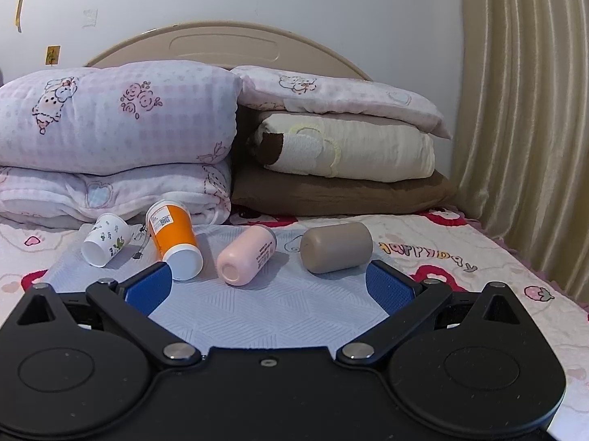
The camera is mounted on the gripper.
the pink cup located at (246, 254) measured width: 6 centimetres.
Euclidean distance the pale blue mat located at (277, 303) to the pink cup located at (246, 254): 8 centimetres.
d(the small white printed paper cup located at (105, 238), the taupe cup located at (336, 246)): 37 centimetres.
